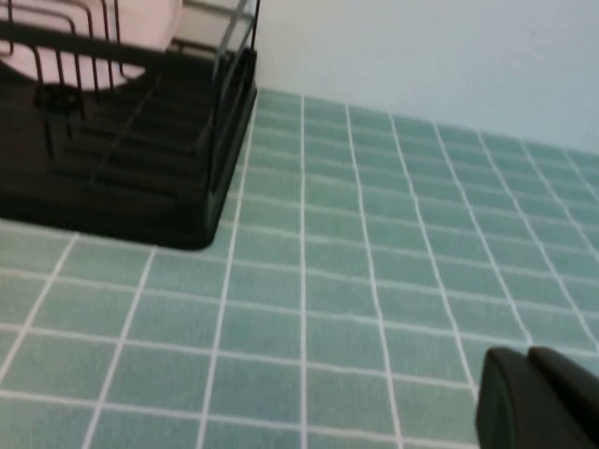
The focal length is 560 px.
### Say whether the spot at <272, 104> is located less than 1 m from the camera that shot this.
yes

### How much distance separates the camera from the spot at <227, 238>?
0.360 m

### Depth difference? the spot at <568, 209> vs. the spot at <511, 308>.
0.115 m

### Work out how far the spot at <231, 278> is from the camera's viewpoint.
0.333 m

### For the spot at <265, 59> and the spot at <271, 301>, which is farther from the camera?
the spot at <265, 59>

